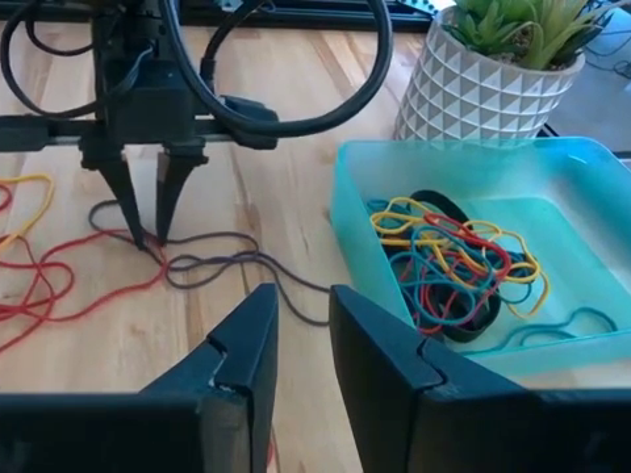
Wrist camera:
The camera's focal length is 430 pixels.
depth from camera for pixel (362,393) roughly 83 mm
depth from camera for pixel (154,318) roughly 282 mm
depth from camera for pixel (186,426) roughly 35 mm
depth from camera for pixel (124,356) roughly 261 mm
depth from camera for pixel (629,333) roughly 268 mm
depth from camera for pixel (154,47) roughly 246 mm
